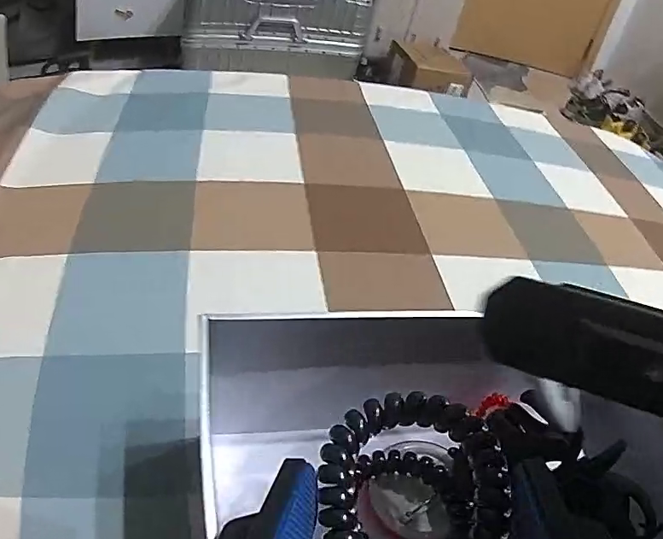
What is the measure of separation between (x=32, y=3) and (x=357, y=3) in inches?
41.81

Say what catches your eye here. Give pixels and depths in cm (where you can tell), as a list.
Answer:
- shallow grey rectangular cardboard box (327, 324): 14.9 cm
- black beaded bracelet (413, 516)

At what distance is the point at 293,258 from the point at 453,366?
113 mm

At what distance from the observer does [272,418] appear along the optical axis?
6.88 inches

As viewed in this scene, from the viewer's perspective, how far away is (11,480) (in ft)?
0.498

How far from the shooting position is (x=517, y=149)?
1.343 ft

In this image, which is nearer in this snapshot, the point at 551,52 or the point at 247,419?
the point at 247,419

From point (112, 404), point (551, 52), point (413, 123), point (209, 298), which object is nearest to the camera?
point (112, 404)

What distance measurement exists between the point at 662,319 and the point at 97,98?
395 millimetres

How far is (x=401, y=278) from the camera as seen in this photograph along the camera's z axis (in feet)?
0.855

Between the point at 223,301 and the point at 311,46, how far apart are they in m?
1.176

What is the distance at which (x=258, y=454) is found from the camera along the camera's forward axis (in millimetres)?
173

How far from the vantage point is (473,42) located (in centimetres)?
202.1

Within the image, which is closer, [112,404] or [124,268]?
[112,404]

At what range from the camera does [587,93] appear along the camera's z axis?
1.846 meters

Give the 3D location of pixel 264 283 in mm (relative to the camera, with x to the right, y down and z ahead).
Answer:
(-31, 6, 244)

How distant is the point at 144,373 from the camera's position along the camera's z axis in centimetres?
19.6

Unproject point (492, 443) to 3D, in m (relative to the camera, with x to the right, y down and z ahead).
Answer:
(0.039, 0.042, 0.118)
